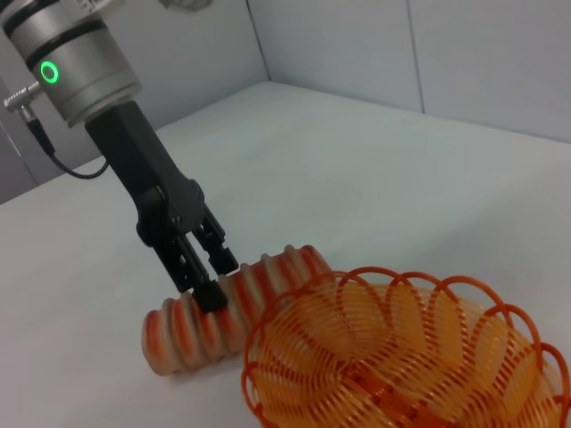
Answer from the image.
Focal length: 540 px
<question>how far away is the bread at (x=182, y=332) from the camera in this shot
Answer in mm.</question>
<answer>Around 373 millimetres.</answer>
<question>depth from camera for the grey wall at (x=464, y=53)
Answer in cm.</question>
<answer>Somewhere near 54.4 centimetres.</answer>
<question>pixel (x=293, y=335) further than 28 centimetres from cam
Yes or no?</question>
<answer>yes</answer>
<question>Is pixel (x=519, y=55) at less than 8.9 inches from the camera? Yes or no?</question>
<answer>no</answer>
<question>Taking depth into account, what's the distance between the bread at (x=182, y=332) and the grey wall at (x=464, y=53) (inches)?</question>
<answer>15.2 inches</answer>
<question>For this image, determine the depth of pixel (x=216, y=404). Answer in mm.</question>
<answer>It's roughly 355 millimetres from the lens.</answer>
